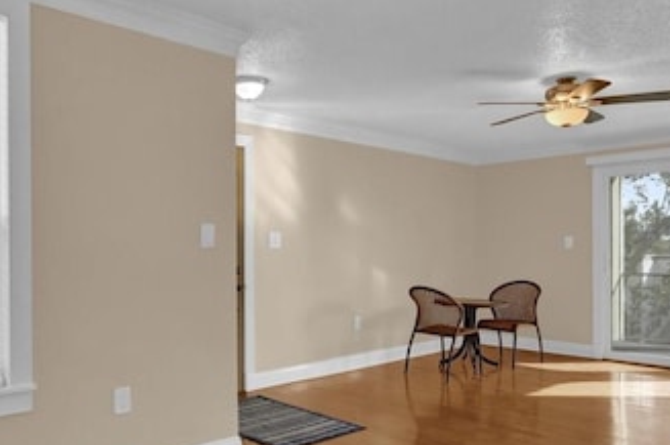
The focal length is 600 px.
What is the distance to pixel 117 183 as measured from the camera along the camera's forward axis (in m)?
2.88

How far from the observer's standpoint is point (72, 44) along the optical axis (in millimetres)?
2748

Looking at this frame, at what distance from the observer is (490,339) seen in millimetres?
7724

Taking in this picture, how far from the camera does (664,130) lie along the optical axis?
6.28m

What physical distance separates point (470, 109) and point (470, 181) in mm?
2497

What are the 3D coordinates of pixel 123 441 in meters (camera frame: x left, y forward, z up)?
(1.05, 2.84, -1.09)

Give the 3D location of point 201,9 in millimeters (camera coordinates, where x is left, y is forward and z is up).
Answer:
(692, 3068, 1082)

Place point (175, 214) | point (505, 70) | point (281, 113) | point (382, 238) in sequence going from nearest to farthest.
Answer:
point (175, 214) < point (505, 70) < point (281, 113) < point (382, 238)

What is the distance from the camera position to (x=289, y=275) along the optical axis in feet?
17.6

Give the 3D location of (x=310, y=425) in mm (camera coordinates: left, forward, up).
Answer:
(181, 4035, -1388)

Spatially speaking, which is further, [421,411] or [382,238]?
[382,238]

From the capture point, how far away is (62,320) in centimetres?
265

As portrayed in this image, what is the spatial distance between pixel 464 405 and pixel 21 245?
3.48 m

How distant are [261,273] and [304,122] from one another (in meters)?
1.46

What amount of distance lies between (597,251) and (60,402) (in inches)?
231

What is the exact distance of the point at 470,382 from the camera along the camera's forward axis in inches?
217

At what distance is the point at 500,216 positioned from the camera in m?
7.69

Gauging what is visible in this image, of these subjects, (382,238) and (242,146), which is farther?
(382,238)

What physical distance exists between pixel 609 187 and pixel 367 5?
475 centimetres

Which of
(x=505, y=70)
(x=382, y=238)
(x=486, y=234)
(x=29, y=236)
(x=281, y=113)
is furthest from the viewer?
(x=486, y=234)

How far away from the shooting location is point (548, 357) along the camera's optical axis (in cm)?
684

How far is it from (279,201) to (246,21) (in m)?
2.25

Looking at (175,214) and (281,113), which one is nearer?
(175,214)
